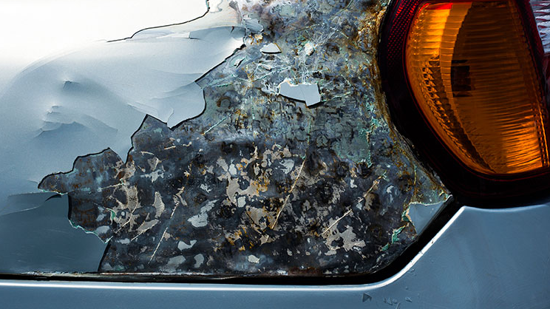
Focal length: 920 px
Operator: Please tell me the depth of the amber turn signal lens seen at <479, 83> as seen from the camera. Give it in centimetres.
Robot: approximately 100.2 cm
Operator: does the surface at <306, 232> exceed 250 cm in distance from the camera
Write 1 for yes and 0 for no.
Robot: 0
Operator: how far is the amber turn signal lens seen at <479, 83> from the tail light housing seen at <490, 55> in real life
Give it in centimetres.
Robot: approximately 3.4 cm
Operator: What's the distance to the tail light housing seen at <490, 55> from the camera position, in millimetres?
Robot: approximately 1003 mm
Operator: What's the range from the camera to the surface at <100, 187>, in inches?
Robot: approximately 40.7 in
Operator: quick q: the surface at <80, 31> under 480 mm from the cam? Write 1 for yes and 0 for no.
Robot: 0
